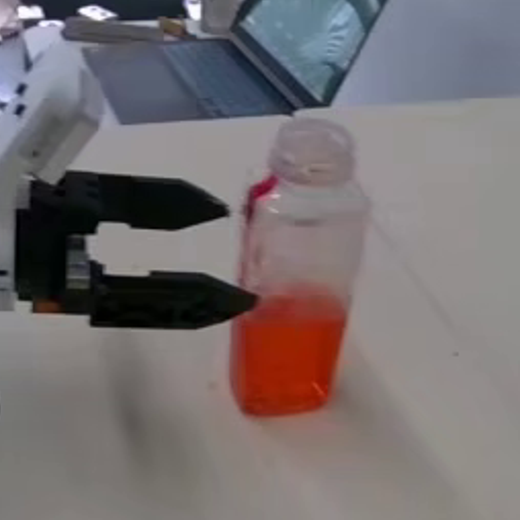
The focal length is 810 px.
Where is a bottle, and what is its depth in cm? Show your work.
Location: (308, 213)
Opposite edges: (239, 262), (355, 275)
Size in the image = √((355 − 239)² + (275 − 262)²) = 117 px
True size ≈ 5.7 cm
Depth = focal length × true size ÷ size in the image = 810 × 5.7 ÷ 117 = 39.5 cm
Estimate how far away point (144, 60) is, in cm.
110.2
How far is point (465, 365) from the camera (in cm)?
48.2
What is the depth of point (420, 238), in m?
0.590
